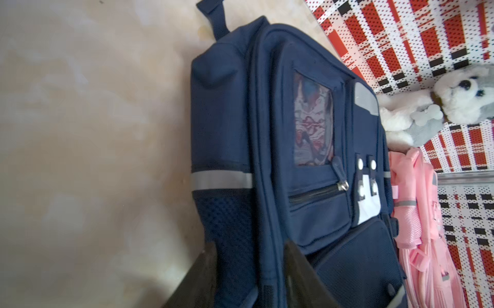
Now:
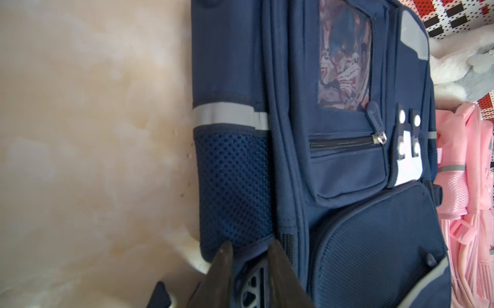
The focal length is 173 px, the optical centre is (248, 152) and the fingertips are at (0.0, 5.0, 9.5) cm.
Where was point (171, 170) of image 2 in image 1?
[179, 214]
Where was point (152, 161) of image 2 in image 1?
[164, 207]
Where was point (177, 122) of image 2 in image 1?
[185, 172]
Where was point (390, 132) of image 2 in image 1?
[351, 179]
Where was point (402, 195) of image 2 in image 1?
[365, 233]
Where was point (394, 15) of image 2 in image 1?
[349, 86]
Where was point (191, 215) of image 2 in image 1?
[192, 256]
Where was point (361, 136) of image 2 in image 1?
[329, 185]
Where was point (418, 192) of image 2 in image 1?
[377, 228]
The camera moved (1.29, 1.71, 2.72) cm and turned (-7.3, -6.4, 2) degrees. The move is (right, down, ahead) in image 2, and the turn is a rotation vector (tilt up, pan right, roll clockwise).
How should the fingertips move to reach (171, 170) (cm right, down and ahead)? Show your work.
Same point in image 1: (179, 214)
Lens distortion: small
With the camera's turn undone = (179, 214) rotated by (7.3, 6.4, -2) degrees = (204, 190)
Shift in x = 204 − 171 = 33 px
Pixels from centre = 204 − 248 = -44 px
Depth = (focal length × move right − pixels from centre × move ahead) / shift = (173 × 1.29 − (-44) × 2.72) / 33 = (223.17 − (-119.68)) / 33 = 342.85 / 33 = 10.4 cm
Right of the camera = (x − centre x) × depth / focal length = (171 − 248) × 10.4 / 173 = -4.6 cm
Down from the camera = (y − centre y) × depth / focal length = (170 − 152) × 10.4 / 173 = 1.1 cm
Offset = (right, down, depth) − fingertips = (-4.6, 1.1, 10.4) − (0.0, 5.0, 9.5) = (-4.6, -3.9, 0.9) cm
Between the fingers? no
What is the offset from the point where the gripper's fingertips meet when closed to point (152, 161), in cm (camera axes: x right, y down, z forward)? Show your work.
Same point in image 1: (164, 207)
Lens distortion: small
With the camera's turn undone = (164, 207) rotated by (7.3, 6.4, -2) degrees = (190, 184)
Shift in x = 190 − 152 = 38 px
Pixels from centre = 190 − 248 = -58 px
Depth = (focal length × move right − pixels from centre × move ahead) / shift = (173 × 1.29 − (-58) × 2.72) / 38 = (223.17 − (-157.76)) / 38 = 380.93 / 38 = 10.0 cm
Right of the camera = (x − centre x) × depth / focal length = (152 − 248) × 10.0 / 173 = -5.5 cm
Down from the camera = (y − centre y) × depth / focal length = (161 − 152) × 10.0 / 173 = 0.5 cm
Offset = (right, down, depth) − fingertips = (-5.5, 0.5, 10.0) − (0.0, 5.0, 9.5) = (-5.5, -4.5, 0.5) cm
Between the fingers? no
